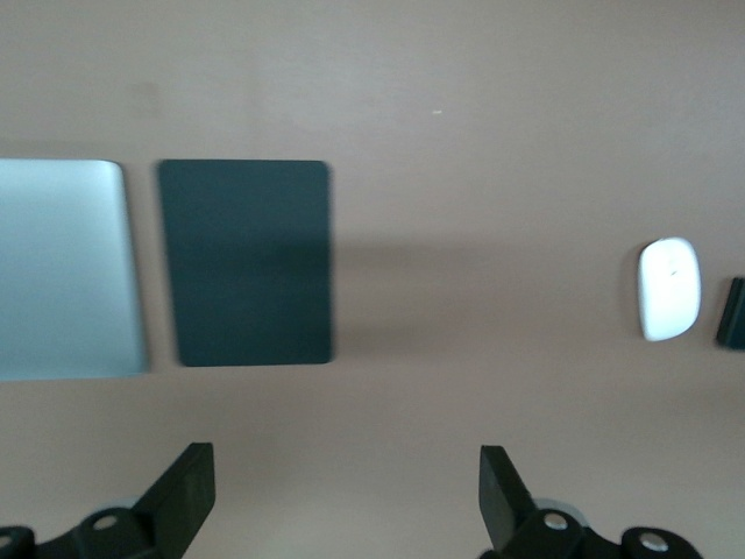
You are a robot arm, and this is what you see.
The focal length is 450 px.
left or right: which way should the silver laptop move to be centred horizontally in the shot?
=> Right.
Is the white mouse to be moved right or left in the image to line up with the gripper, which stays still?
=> Left.
